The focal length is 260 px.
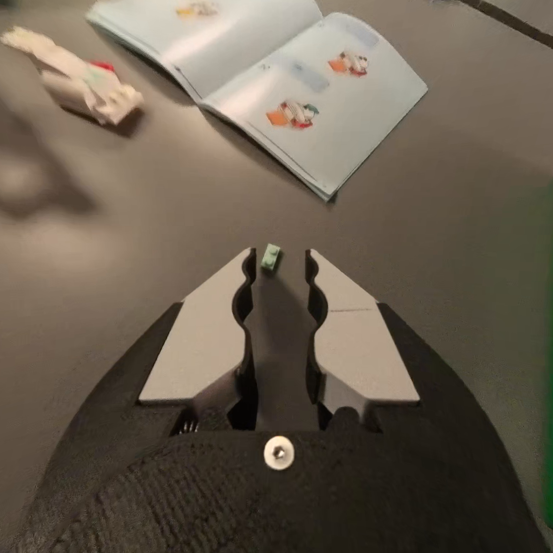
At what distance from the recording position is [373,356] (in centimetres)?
7.4

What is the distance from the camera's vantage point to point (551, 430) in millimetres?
150

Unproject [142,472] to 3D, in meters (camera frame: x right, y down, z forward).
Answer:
(-0.025, 0.036, 0.048)

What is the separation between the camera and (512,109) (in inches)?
9.67

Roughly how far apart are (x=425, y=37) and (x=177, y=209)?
31.7 centimetres

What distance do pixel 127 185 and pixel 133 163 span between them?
0.059ft

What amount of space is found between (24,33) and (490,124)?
1.201 feet

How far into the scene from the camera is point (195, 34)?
8.08 inches

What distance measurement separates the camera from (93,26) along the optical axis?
209mm

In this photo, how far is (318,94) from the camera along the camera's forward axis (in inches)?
7.97

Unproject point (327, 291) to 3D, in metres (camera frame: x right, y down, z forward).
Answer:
(0.020, 0.006, 0.100)

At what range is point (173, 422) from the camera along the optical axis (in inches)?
2.35

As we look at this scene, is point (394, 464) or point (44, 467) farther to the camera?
point (44, 467)

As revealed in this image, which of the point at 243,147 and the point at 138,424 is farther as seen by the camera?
the point at 243,147

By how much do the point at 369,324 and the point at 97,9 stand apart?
0.32 m

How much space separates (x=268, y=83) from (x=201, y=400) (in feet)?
0.74

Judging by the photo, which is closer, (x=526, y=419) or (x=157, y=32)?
(x=526, y=419)

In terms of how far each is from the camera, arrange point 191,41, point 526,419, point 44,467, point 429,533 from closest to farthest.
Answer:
point 429,533
point 44,467
point 526,419
point 191,41

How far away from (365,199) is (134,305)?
0.554 ft

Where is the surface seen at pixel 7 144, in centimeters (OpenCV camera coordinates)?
(-17.1, -8.4, 16.7)

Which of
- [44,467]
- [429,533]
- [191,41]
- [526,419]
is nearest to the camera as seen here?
[429,533]

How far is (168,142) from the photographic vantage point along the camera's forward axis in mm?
183

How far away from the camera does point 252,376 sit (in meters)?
0.14
